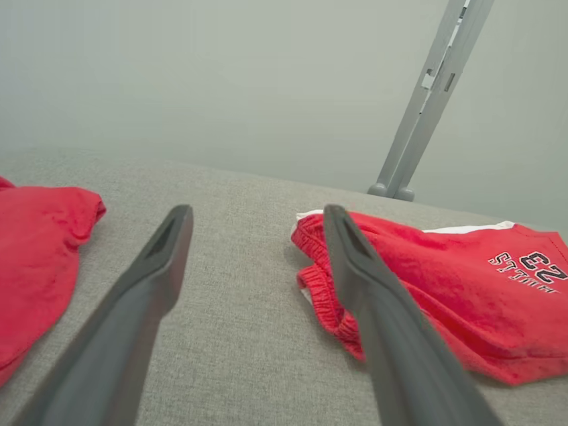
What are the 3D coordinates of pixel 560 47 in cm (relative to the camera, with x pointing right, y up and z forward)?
(52.4, 31.2, 63.7)

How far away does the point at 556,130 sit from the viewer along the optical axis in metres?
0.73

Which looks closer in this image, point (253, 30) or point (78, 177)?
point (78, 177)

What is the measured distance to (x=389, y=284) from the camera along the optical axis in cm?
7.9

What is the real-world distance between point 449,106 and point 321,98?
265mm

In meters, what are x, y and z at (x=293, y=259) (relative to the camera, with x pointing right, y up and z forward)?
(0.008, -0.042, 0.299)

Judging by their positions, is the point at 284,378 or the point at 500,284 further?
the point at 500,284

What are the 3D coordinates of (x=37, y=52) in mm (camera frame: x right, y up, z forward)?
(-502, 329, 593)

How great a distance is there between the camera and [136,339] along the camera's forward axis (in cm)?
6.4

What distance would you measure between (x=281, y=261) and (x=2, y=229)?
0.724 ft

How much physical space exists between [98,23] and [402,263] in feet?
2.23

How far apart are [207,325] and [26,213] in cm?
16.4

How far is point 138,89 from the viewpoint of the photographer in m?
0.65

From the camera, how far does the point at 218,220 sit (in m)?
0.32

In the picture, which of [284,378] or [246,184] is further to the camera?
[246,184]

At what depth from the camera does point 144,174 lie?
0.38 m

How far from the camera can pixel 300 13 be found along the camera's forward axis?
1.928 feet

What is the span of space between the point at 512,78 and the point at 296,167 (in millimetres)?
460

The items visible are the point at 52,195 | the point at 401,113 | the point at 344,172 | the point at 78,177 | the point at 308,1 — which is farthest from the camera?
the point at 344,172

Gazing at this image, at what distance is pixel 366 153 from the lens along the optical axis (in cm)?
75.4

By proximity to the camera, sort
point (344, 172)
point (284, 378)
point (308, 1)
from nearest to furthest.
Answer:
point (284, 378)
point (308, 1)
point (344, 172)

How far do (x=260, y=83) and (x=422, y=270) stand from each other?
52.7 cm

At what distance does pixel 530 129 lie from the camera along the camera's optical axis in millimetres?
728
